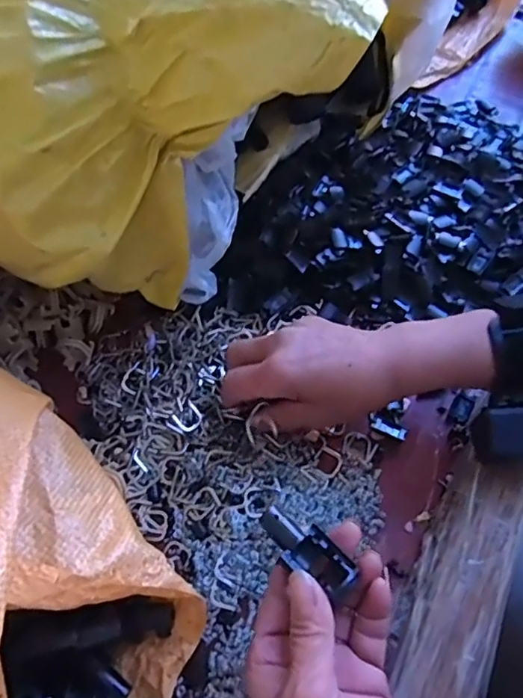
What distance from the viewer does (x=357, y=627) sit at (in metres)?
0.268

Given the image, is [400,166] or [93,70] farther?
[400,166]

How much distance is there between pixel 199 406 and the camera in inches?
14.85

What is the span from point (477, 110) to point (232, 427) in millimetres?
403

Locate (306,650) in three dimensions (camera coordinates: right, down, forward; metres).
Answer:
(0.019, 0.127, 0.234)

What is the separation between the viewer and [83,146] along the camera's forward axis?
26.7cm

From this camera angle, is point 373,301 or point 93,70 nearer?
point 93,70

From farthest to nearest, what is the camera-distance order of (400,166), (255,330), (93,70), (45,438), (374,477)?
(400,166) → (255,330) → (374,477) → (45,438) → (93,70)

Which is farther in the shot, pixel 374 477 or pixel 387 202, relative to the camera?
pixel 387 202

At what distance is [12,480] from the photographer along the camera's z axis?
0.830ft

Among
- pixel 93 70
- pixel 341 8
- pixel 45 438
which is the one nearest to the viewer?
pixel 341 8

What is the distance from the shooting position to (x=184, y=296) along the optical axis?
41.3cm

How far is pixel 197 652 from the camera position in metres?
0.311

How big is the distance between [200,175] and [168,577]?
0.238m

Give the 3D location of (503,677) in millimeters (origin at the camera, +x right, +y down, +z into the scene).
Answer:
(186, 253, 428)

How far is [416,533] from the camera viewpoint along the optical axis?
0.346 m

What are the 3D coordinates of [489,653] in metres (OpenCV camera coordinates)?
(0.125, 0.167, 0.304)

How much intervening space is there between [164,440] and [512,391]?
0.711ft

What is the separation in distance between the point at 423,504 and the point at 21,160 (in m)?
0.304

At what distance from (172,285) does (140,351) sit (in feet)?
0.178

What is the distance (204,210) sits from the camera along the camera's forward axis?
35.0 centimetres

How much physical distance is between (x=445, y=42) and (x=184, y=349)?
1.492ft

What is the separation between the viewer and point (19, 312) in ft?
1.295
